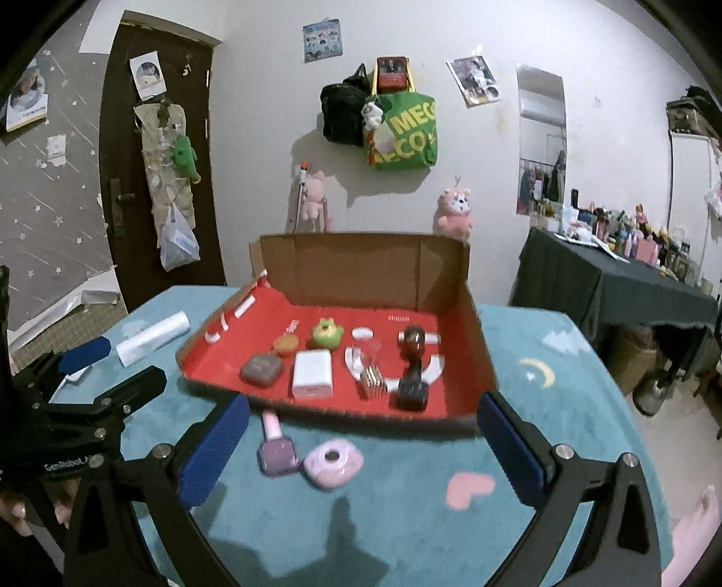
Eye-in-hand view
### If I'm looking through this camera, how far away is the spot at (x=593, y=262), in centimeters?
Approximately 70.9 cm.

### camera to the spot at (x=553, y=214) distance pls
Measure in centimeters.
Roughly 111.1 cm from the viewpoint.

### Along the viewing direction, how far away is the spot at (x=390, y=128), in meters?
0.991 m, roughly.

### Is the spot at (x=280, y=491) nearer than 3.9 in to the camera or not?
No.

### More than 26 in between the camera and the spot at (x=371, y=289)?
No.

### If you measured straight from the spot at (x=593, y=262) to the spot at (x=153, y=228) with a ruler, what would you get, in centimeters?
Straight line: 185.6 cm.

